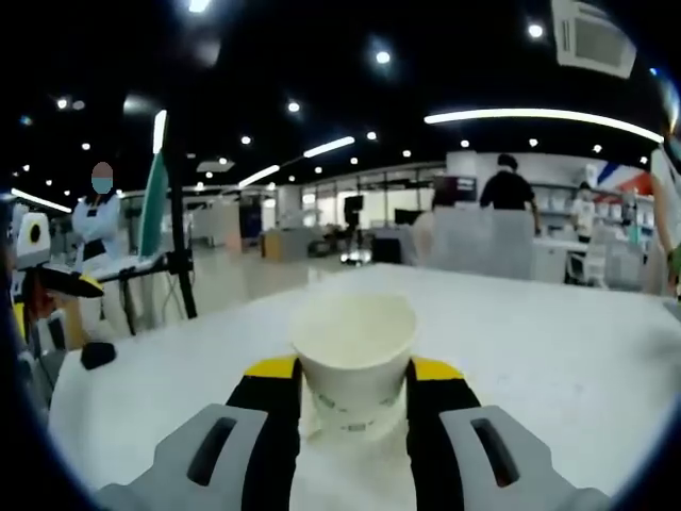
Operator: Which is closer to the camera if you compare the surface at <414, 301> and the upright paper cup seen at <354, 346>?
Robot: the upright paper cup seen at <354, 346>
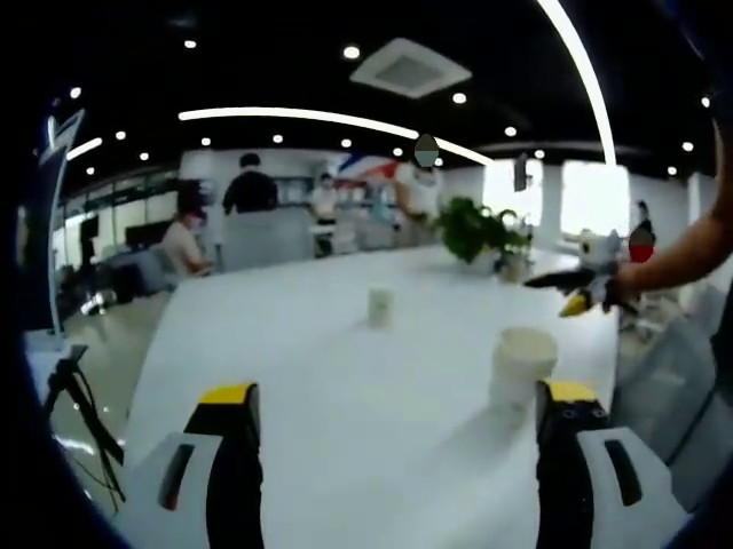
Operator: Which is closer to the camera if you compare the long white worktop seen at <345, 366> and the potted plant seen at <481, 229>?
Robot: the long white worktop
